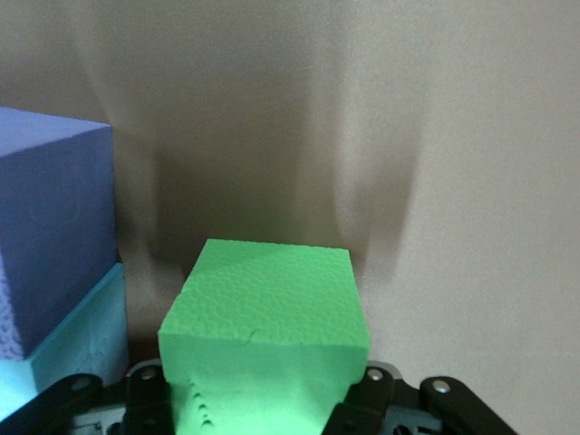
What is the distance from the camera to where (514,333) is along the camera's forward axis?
6.65 inches

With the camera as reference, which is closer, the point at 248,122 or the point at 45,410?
the point at 45,410

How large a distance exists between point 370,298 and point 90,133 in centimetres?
13.1

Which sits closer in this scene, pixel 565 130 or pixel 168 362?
pixel 168 362

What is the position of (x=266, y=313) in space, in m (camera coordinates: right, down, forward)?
(-0.008, 0.028, 0.107)

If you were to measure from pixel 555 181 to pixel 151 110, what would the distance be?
16.0cm

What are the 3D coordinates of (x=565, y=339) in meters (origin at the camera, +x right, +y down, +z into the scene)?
(0.133, 0.058, 0.170)

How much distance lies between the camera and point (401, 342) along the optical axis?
171 mm

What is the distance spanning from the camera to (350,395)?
0.099m

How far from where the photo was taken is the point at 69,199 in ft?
0.370

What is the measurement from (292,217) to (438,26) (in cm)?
8.6

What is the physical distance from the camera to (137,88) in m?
0.127

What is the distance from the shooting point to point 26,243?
0.095 m

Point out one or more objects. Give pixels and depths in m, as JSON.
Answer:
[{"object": "purple block", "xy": [50, 218], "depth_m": 0.104}, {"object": "green block", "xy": [264, 317], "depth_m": 0.105}]

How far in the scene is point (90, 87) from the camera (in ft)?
0.416

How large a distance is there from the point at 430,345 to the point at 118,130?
17.0 centimetres

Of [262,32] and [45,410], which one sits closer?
[45,410]

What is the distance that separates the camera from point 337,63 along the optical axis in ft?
0.405
